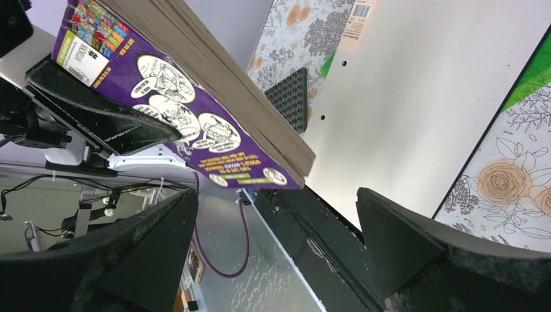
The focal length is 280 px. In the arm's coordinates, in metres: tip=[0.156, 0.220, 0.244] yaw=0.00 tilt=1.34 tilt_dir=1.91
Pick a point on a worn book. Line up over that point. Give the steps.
Worn book: pixel (138, 49)
Spot straight below the gripper: (469, 215)
Offset right in the image ≈ -0.044 m
Offset up in the image ≈ 0.087 m
Image right, in the arm's axes = (cos(yaw), sin(yaw)) = (cos(0.00), sin(0.00)) = (1.000, 0.000)
Image up, in the arm's axes = (-sin(yaw), cos(yaw)) = (0.000, 1.000)
Move = offset right × image right + offset up × image up = -0.044 × (1.000, 0.000) + 0.087 × (0.000, 1.000) = (-0.044, 0.087) m
New position = tip + move = (0.156, 0.220) + (-0.044, 0.087) = (0.112, 0.307) m
Distance to move = √((-0.044)² + 0.087²) = 0.097 m
Lined up already (within 0.02 m)? 0.097 ≥ 0.02, so no
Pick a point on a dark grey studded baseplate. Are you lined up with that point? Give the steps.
Dark grey studded baseplate: pixel (286, 94)
Spot straight below the gripper: (469, 215)
Offset right in the image ≈ -0.279 m
Offset up in the image ≈ 0.258 m
Image right, in the arm's axes = (cos(yaw), sin(yaw)) = (cos(0.00), sin(0.00)) = (1.000, 0.000)
Image up, in the arm's axes = (-sin(yaw), cos(yaw)) = (0.000, 1.000)
Move = offset right × image right + offset up × image up = -0.279 × (1.000, 0.000) + 0.258 × (0.000, 1.000) = (-0.279, 0.258) m
New position = tip + move = (0.156, 0.220) + (-0.279, 0.258) = (-0.123, 0.478) m
Distance to move = √((-0.279)² + 0.258²) = 0.380 m
Lined up (within 0.02 m)? 0.380 ≥ 0.02, so no
